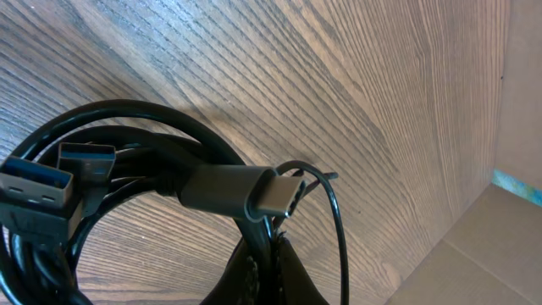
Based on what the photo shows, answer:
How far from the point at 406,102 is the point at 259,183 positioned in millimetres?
321

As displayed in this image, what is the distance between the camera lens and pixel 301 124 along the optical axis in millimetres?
264

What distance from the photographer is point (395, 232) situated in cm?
54.2

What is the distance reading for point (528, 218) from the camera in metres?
0.692

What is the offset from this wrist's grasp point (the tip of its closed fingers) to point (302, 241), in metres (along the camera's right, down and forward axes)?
(0.042, 0.083, 0.270)

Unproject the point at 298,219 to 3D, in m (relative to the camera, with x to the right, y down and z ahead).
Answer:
(0.032, 0.080, 0.336)

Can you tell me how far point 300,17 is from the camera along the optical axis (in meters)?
0.209

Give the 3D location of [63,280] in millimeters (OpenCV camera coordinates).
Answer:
(-71, 44, 93)

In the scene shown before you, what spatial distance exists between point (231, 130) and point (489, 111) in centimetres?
53.2

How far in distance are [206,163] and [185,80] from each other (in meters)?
0.108

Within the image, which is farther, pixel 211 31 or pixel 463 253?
pixel 463 253

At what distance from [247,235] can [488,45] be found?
47.7 centimetres

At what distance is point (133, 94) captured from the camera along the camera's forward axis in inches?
6.78

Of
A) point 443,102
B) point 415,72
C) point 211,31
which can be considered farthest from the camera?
point 443,102

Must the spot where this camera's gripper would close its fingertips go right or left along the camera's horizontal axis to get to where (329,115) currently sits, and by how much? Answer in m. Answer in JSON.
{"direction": "right", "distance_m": 0.059}

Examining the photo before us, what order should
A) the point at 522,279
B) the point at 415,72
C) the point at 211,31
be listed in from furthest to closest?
the point at 522,279
the point at 415,72
the point at 211,31

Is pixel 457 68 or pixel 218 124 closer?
pixel 218 124

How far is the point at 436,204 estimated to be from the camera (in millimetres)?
597

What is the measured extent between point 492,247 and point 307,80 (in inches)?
30.33

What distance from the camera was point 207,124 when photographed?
21.0 centimetres

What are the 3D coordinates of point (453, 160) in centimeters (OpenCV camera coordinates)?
(35.1, 1.4, 52.9)

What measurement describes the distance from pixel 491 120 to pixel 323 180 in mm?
447

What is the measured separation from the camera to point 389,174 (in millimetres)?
411

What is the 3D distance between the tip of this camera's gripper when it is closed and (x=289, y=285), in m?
0.034

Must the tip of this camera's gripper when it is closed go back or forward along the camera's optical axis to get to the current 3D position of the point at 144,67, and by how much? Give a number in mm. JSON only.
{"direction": "forward", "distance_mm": 73}

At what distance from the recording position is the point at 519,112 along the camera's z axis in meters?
0.511

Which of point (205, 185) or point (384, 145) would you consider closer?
point (205, 185)
